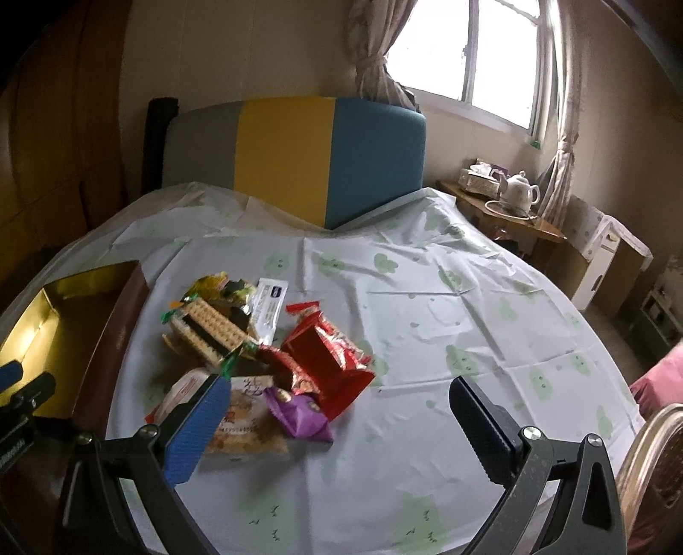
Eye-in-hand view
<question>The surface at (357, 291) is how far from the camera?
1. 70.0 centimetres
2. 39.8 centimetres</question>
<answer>2</answer>
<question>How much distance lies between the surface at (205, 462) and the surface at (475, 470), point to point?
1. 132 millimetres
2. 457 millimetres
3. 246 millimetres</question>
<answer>3</answer>
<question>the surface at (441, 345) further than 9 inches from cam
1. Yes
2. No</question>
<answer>1</answer>
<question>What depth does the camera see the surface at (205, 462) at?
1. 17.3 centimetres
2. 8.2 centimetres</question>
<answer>1</answer>
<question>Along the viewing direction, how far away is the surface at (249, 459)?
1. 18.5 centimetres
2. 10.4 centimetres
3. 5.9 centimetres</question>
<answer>1</answer>
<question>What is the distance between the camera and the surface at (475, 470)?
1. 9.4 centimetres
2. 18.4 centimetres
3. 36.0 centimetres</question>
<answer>2</answer>
